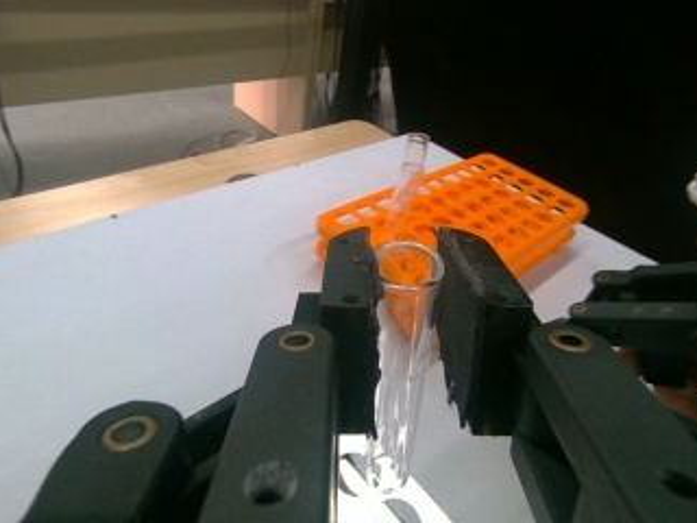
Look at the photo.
How far does point (x=227, y=327) lie from the point of view of this shot in centimetres? Return JSON.
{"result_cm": 33}

Give me the range from the camera to point (x=471, y=75). Answer in centimetres. Return JSON.
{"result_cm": 127}

Is point (x=9, y=144) more than 90 centimetres from where the picture was taken? Return JSON.
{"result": true}

For this image, determine the depth of point (x=362, y=297). Answer in centimetres. Return JSON.
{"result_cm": 8}

What's the depth of point (x=567, y=260) in this frame in centimetres? Return JSON.
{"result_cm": 45}

Find the distance between point (x=475, y=469) and the camera. Answer in centimetres. Return JSON.
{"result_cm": 27}

I'd like the distance from the camera to point (x=306, y=347). Answer in centimetres. Return JSON.
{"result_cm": 7}

How far off is point (x=567, y=260) from point (x=362, y=297) in centimetres? Return JSON.
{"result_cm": 42}

